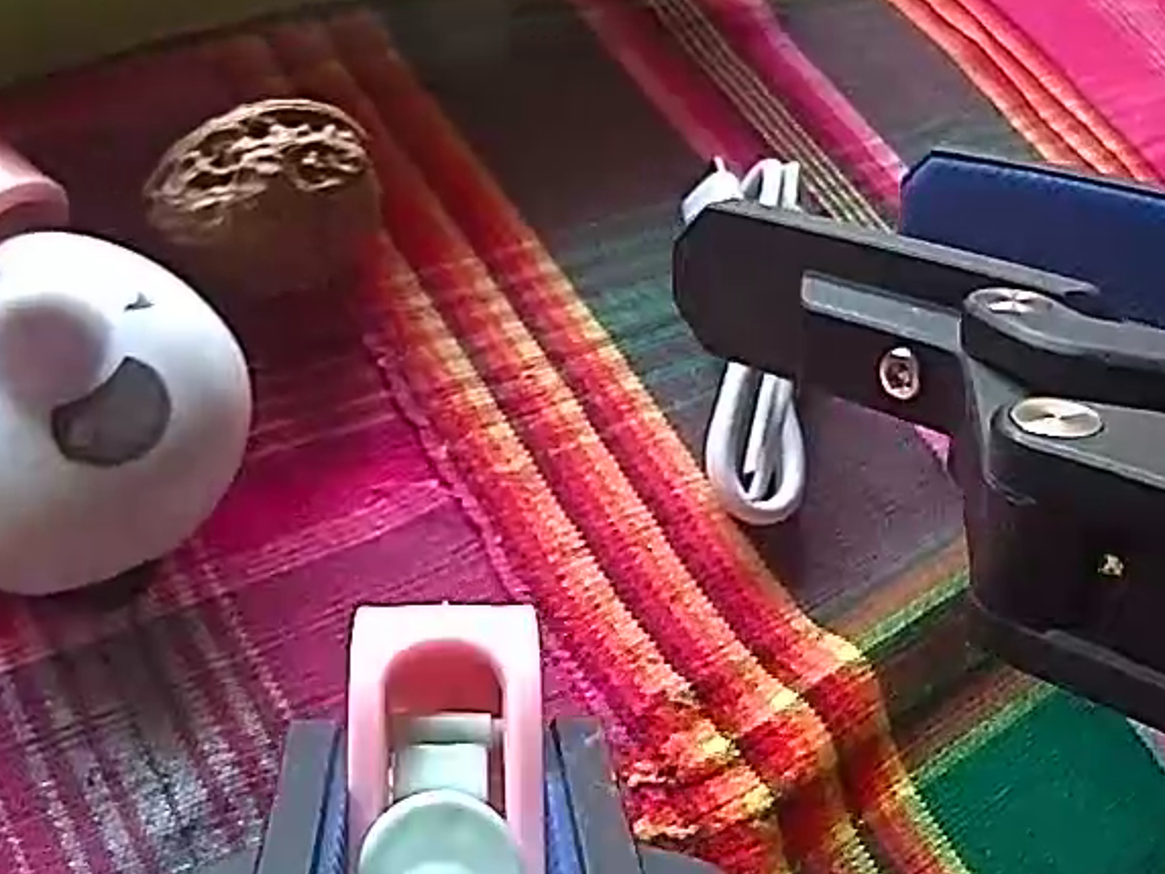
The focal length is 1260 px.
Which side border of the image, right or left, has less space between it and the white round toy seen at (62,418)? Left
If a divider were set up midway between the white round toy and the walnut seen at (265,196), which compartment would the white round toy end up in, from the camera's view: right or left? Left
Which of the walnut or the white round toy would a wiper moving upward from the image's bottom border reach sooner? The white round toy
Placing a thin print of this photo face down on a lightbox and looking down through the paper, which side would the walnut appear on: left or right? Right
